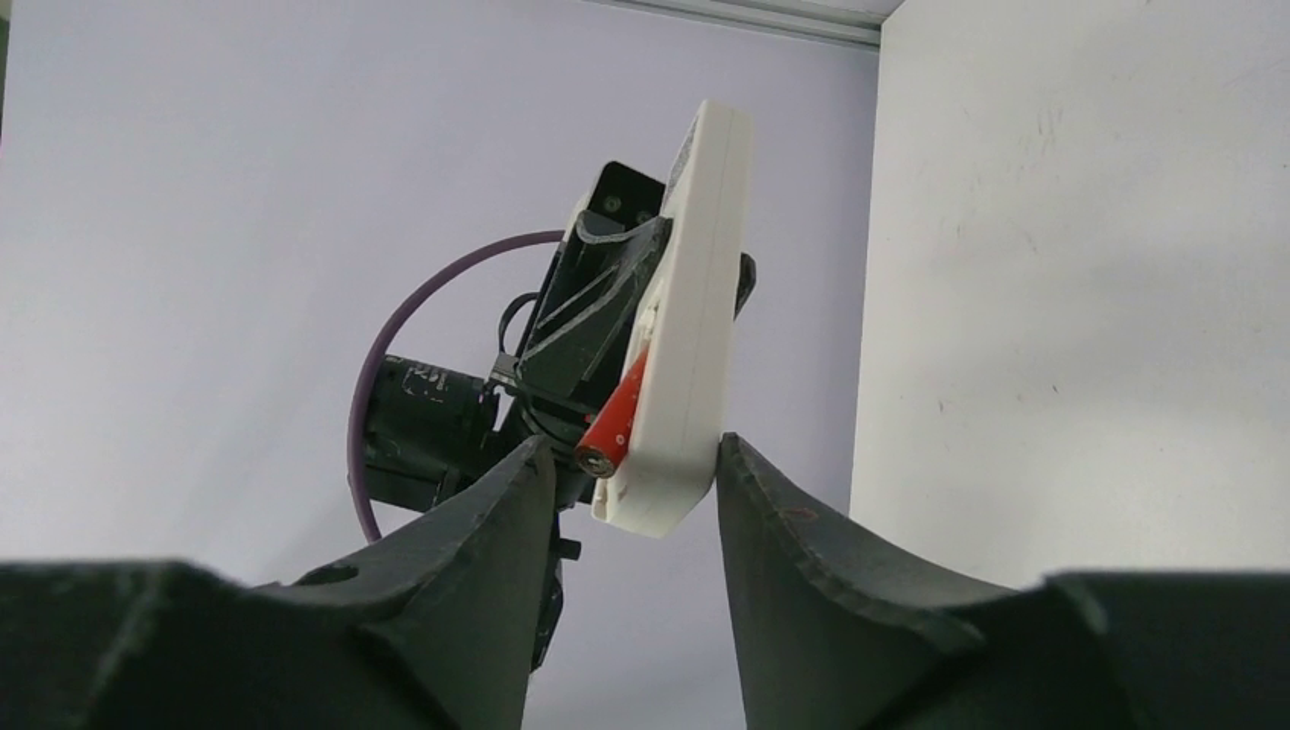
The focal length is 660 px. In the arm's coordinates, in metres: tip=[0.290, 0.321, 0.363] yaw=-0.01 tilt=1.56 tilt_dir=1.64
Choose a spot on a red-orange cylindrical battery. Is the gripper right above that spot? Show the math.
Red-orange cylindrical battery: at (603, 447)
Going straight down, the gripper lands at: (639, 449)
Offset right in the picture ≈ 0.002 m
Offset up in the picture ≈ -0.002 m
Picture right, in the arm's axes = (cos(yaw), sin(yaw)) = (cos(-0.01), sin(-0.01)) = (1.000, -0.010)
Picture up, in the arm's axes = (-sin(yaw), cos(yaw)) = (0.010, 1.000)
Move = offset right × picture right + offset up × picture up = 0.002 × (1.000, -0.010) + (-0.002) × (0.010, 1.000) = (0.002, -0.002) m
Goal = tip + move = (0.290, 0.321) + (0.002, -0.002) = (0.292, 0.319) m
Length of the move = √(0.002² + (-0.002)²) = 0.003 m
Lined up (within 0.02 m)? 0.003 < 0.02, so yes
